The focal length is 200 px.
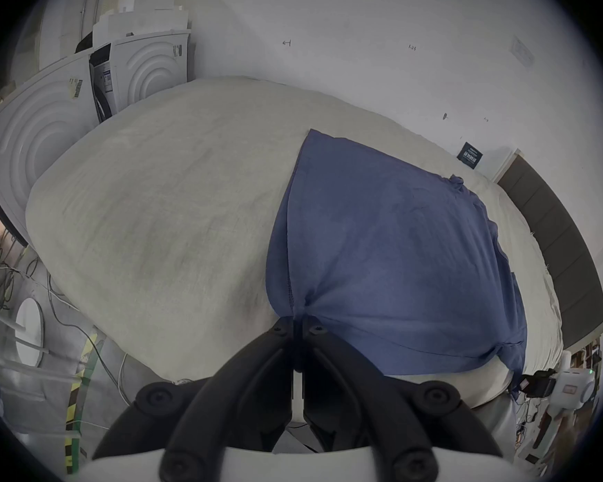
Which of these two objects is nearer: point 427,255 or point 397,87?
point 427,255

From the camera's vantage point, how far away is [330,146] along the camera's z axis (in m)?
0.423

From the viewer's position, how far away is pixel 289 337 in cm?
8.7

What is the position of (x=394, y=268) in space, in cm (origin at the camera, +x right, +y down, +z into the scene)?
(12.8, 3.9, 25.2)

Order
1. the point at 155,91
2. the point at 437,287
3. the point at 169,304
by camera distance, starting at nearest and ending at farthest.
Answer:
the point at 169,304
the point at 437,287
the point at 155,91

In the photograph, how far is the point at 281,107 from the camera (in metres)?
0.550

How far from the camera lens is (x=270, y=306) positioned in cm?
20.2

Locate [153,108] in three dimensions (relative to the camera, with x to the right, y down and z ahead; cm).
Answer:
(-51.2, -46.1, 44.5)

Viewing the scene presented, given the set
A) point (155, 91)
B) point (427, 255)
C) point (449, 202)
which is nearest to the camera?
point (427, 255)

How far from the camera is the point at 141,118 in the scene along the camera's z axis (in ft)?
1.292

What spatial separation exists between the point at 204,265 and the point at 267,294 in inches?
3.21

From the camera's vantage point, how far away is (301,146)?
40.0 cm

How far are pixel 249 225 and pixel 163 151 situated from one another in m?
0.278

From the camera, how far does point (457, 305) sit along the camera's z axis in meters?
0.238

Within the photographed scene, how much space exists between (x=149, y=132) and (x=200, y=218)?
0.368 metres

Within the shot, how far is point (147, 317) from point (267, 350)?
0.590 feet

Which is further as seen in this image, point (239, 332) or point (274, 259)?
point (274, 259)

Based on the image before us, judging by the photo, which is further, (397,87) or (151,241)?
(397,87)

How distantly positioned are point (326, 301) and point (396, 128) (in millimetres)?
913

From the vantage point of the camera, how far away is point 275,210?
0.279 m

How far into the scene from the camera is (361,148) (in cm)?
45.0

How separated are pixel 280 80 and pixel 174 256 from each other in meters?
1.166

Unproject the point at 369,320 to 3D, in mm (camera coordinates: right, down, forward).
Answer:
(76, 88, 198)
